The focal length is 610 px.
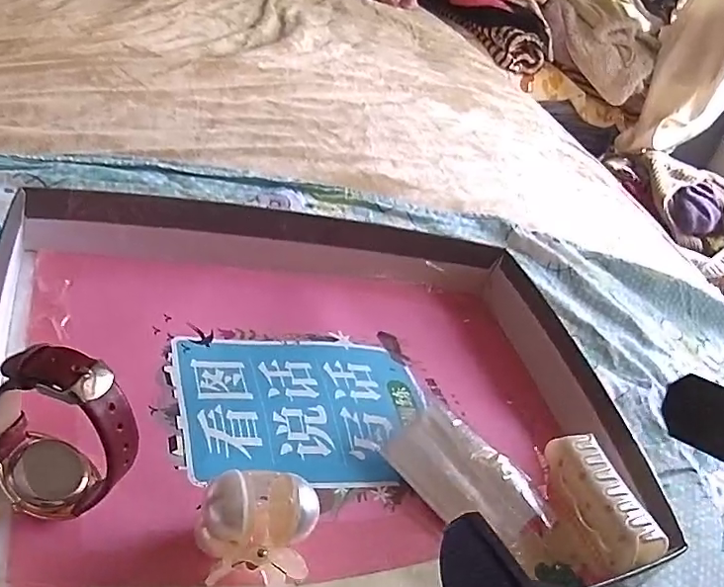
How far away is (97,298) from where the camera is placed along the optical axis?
27.2 centimetres

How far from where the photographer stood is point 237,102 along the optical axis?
54.3 cm

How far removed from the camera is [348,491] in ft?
0.79

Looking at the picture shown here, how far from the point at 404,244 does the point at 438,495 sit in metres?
0.17

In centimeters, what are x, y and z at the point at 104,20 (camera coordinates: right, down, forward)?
(-28.9, -34.2, 64.2)

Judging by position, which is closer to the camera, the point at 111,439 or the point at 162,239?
the point at 111,439

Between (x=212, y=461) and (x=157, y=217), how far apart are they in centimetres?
14.0

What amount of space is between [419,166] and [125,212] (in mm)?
347

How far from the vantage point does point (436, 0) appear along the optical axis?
1594mm

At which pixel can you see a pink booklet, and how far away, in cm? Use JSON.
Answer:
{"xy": [290, 310], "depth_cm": 32.0}

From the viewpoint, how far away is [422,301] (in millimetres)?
377

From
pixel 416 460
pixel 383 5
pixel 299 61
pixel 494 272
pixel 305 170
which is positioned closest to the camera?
pixel 416 460

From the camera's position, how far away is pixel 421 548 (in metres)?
0.23

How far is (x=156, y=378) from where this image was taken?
0.25 meters

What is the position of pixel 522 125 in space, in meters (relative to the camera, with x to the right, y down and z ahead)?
(0.252, -0.250, 0.879)

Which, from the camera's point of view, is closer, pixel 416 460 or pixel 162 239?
pixel 416 460

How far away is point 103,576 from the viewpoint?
0.17 metres

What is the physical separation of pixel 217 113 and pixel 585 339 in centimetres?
35.1
